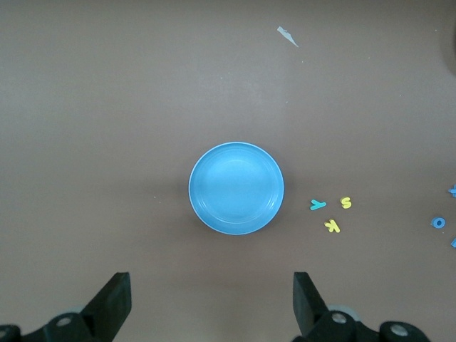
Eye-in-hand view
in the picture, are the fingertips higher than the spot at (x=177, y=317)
Yes.
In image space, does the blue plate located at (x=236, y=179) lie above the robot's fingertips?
Yes.
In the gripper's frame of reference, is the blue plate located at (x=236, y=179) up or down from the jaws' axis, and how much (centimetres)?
About 1.2 centimeters up.
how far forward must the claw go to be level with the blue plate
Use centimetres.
Approximately 42.9 centimeters.
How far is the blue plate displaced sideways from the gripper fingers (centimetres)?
For the blue plate: 2.4 centimeters right.
